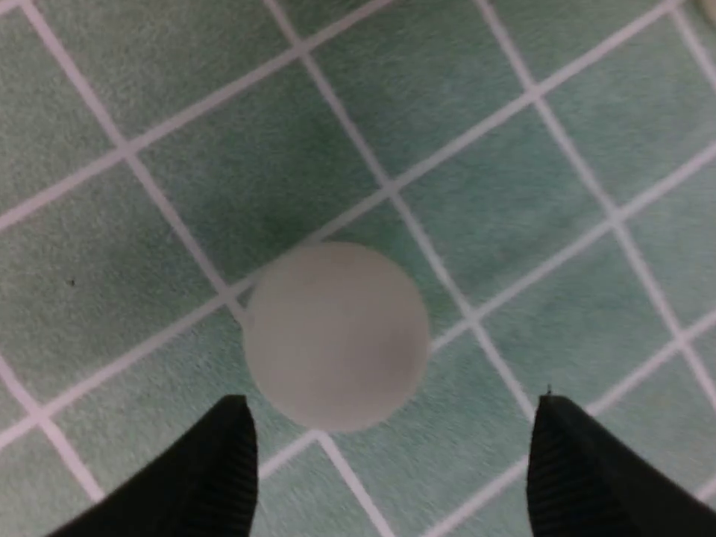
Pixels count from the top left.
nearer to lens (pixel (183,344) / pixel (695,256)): Pixel (183,344)
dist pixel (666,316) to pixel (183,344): 12.8 cm
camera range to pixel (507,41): 17.6 cm
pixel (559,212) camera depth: 17.8 cm
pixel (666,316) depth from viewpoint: 18.4 cm
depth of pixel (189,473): 8.9 cm
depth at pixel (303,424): 13.9 cm
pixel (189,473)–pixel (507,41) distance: 13.7 cm
